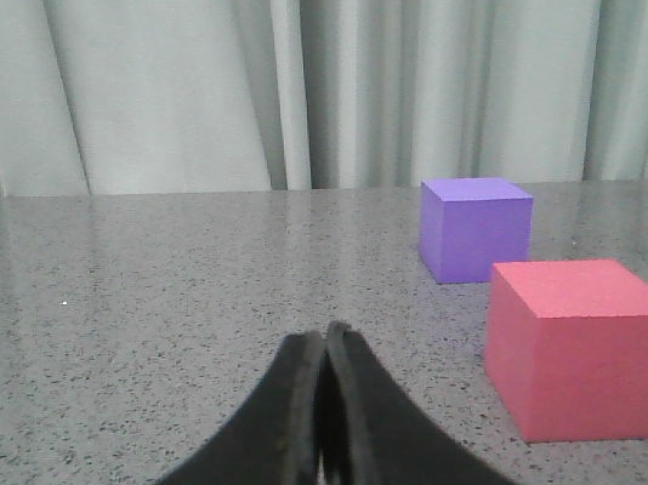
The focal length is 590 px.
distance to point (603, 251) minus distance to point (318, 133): -20 cm
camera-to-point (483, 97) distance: 67 cm
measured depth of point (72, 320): 37 cm
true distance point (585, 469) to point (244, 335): 19 cm
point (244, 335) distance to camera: 35 cm
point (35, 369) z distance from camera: 32 cm
